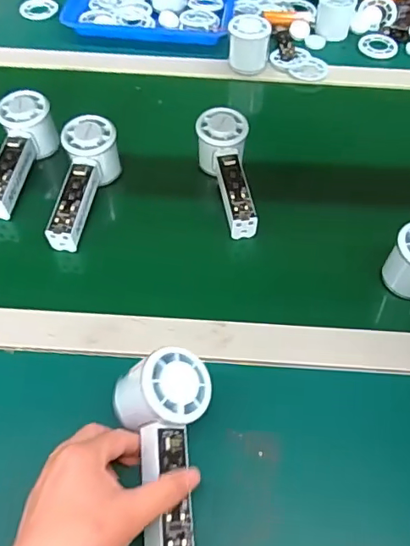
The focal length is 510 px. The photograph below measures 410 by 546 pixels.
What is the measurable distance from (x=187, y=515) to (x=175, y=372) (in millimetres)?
99

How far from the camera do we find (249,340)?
473 mm

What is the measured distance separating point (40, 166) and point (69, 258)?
163mm

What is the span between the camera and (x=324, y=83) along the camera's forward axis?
2.350 feet

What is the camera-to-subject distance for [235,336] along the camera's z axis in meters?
0.475

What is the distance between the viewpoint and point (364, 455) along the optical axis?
0.444m

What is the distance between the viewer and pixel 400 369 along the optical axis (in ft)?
1.487

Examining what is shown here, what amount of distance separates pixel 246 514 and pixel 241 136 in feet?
1.251

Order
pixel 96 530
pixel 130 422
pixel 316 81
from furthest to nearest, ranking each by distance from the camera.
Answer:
pixel 316 81 → pixel 130 422 → pixel 96 530

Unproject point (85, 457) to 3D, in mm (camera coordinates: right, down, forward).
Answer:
(-79, 121, 337)

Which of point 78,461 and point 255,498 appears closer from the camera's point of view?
point 78,461

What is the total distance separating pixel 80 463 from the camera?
1.093 ft

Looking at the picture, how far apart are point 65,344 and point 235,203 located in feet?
0.722

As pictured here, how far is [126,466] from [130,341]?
0.113 meters

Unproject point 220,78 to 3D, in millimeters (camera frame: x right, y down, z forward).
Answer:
(23, -285, 751)

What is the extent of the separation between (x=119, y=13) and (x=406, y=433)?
718 mm

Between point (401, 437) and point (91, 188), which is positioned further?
point (91, 188)

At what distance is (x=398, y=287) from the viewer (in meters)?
0.506

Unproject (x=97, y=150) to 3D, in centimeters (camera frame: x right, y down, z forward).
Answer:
(-11.5, -13.1, 55.5)

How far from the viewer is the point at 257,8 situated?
81.0 centimetres

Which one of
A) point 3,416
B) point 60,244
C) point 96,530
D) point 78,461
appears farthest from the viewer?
point 3,416

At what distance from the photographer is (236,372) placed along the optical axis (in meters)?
0.467

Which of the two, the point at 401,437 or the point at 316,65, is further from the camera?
the point at 316,65
